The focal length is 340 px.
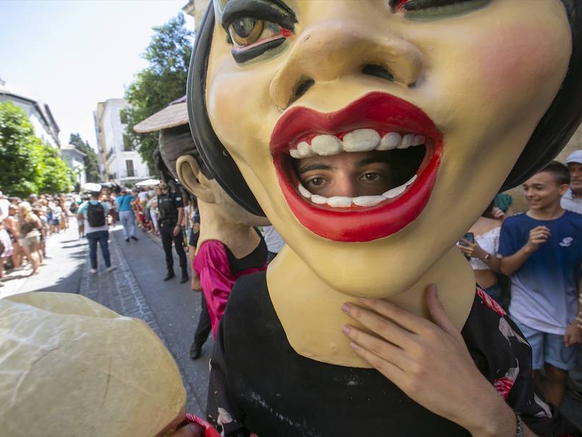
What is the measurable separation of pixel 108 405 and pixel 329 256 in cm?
39

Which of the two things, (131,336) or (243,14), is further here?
(243,14)

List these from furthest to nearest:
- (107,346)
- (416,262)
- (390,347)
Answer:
(390,347), (416,262), (107,346)

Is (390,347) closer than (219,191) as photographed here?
Yes

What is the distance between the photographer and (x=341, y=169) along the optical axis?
25.5 inches

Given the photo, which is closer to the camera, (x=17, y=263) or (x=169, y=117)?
(x=169, y=117)

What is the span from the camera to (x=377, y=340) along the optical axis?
702 millimetres

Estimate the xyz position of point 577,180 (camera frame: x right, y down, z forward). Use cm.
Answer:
(187, -24, 231)

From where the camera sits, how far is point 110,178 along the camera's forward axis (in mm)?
46116

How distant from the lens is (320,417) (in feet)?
2.54

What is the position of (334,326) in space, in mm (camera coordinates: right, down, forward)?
(97, 244, 781)

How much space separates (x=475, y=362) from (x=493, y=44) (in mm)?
630

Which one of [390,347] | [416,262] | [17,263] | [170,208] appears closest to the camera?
[416,262]

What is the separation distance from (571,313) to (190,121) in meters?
2.45

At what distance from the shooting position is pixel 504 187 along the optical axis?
2.63 feet

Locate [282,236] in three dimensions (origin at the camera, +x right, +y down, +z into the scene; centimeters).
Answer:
(-2, 4, 75)

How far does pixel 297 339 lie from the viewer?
0.82 meters

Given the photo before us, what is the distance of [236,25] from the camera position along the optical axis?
2.17 ft

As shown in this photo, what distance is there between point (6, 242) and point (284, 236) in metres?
7.49

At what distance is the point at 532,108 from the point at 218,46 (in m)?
0.63

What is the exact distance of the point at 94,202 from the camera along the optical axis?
610 cm

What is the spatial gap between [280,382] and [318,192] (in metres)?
0.47

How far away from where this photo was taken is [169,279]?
18.0 ft
